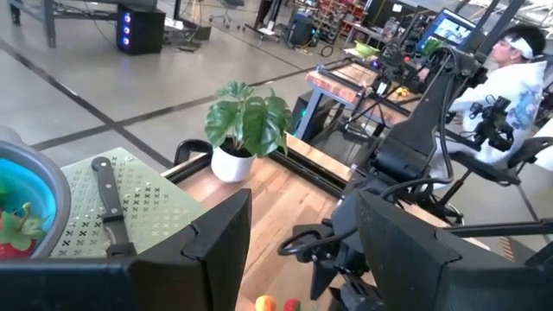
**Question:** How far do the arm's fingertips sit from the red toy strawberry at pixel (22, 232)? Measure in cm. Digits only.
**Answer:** 26.1

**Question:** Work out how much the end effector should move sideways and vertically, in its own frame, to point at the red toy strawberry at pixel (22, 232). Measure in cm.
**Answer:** left 22.6, down 8.4

